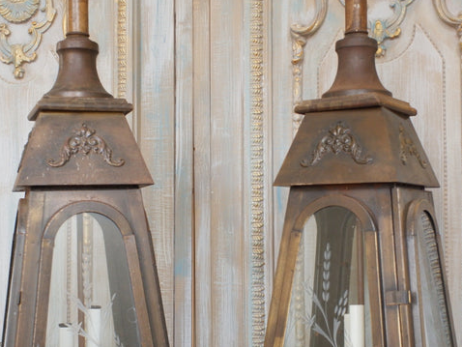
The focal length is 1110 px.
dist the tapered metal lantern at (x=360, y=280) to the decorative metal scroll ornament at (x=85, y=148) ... 0.45 m
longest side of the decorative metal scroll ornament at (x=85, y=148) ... 0.11 m
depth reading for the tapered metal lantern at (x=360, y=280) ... 1.61 m
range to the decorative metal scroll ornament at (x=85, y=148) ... 1.63 m
